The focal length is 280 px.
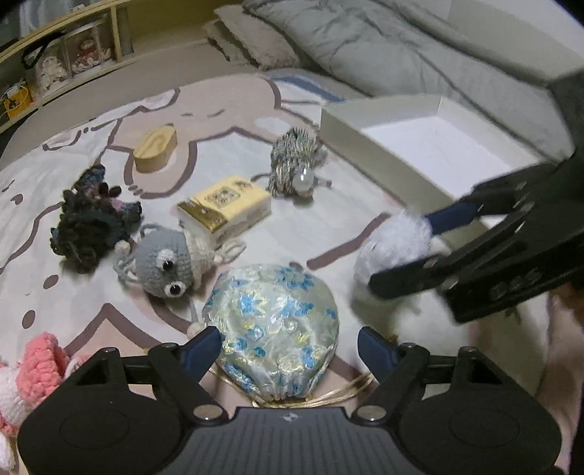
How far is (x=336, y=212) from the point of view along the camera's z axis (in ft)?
0.899

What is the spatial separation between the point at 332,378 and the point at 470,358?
106 millimetres

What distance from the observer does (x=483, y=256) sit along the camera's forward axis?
0.097 metres

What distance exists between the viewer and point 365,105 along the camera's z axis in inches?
14.60

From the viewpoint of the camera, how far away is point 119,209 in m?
0.212

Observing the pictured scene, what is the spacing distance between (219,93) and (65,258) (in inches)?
15.86

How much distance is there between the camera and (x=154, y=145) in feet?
1.024

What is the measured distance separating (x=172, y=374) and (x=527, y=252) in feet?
0.439

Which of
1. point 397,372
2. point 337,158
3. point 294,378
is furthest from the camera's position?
point 337,158

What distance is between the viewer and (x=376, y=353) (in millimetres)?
112

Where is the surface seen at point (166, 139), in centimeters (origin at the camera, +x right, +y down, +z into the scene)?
(-16.4, -13.2, 32.4)

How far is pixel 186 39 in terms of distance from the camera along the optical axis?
3.004ft

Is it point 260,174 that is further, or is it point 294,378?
point 260,174

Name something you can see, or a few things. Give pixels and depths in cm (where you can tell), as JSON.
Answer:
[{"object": "pink crochet toy", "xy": [27, 378]}, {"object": "blue-flowered pouch", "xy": [276, 323], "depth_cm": 16.1}, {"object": "yellow tissue pack", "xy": [227, 207], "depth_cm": 23.4}, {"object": "grey crochet toy", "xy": [160, 263], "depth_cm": 16.3}, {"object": "oval wooden box", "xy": [155, 150], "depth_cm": 30.6}]

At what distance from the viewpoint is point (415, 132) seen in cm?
40.8

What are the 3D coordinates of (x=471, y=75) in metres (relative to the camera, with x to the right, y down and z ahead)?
(0.373, -0.353, 0.416)

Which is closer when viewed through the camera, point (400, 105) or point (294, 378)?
point (294, 378)

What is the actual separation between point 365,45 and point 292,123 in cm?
39.8
